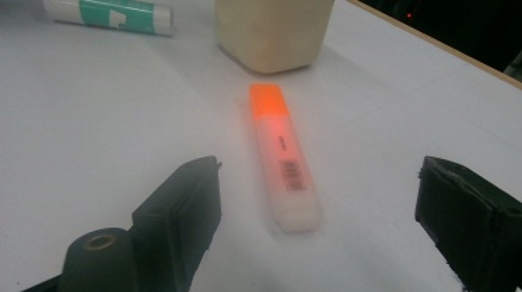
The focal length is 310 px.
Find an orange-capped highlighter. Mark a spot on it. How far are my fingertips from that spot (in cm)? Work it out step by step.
Where the fingertips would meet: at (318, 185), depth ~ 11.2 cm
Orange-capped highlighter: at (290, 183), depth ~ 16.0 cm
Ahead = object depth - fingertip depth = 16.0 - 11.2 = 4.8 cm
Right of the fingertips ~ -1.1 cm
Down from the fingertips ~ 0.2 cm
Distance = sqrt(ahead**2 + right**2 + down**2) = sqrt(4.8**2 + (-1.1)**2 + 0.2**2) = 4.9 cm
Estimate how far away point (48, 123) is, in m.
0.18
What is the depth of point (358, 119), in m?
0.25
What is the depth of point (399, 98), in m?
0.29
